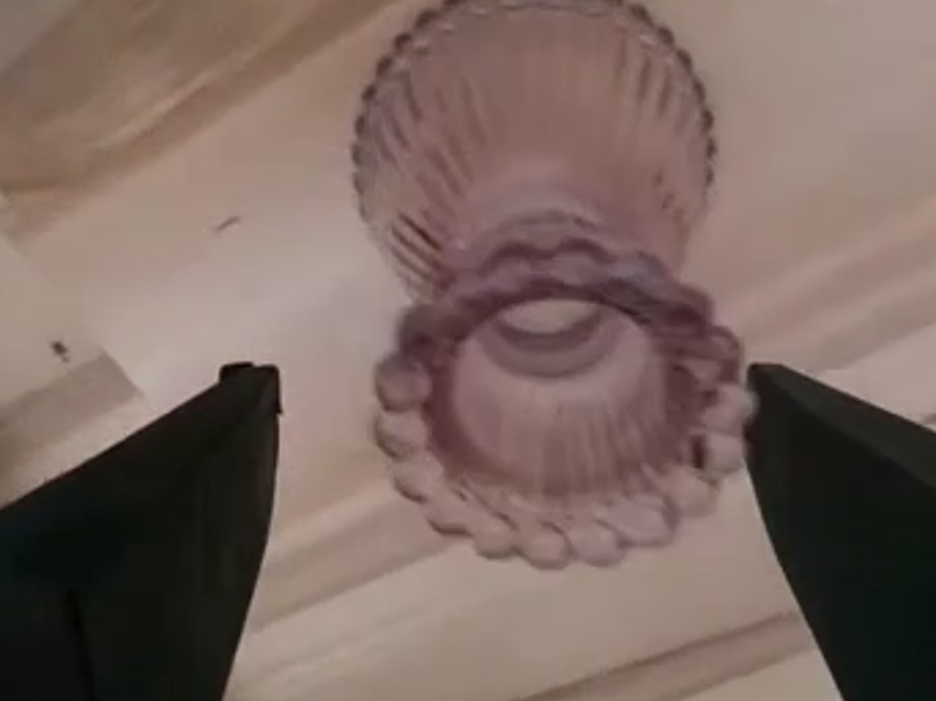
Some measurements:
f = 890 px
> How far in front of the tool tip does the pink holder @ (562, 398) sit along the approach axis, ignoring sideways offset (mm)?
The along-axis distance from the fingertips to the pink holder @ (562, 398) works out to 13 mm.
